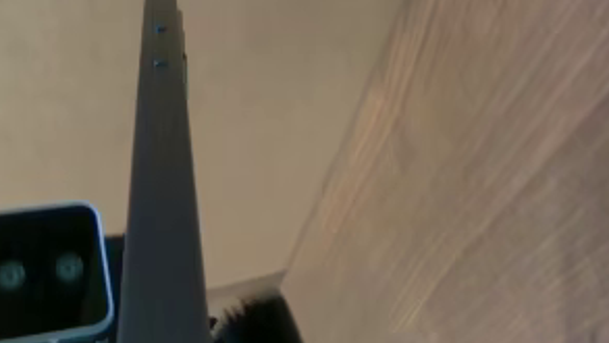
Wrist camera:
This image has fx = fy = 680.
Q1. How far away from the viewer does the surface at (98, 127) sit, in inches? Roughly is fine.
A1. 21 in

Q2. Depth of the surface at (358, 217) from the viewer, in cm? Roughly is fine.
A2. 69 cm

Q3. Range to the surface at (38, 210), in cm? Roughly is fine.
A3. 21 cm

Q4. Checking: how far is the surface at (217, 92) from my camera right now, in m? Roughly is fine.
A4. 0.54 m

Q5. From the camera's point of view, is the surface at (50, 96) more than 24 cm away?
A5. Yes

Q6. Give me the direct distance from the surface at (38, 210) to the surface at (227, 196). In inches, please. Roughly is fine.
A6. 20 in

